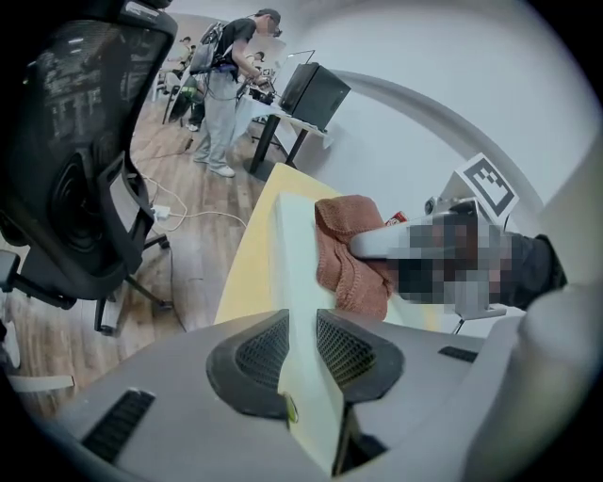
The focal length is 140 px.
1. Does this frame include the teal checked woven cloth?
No
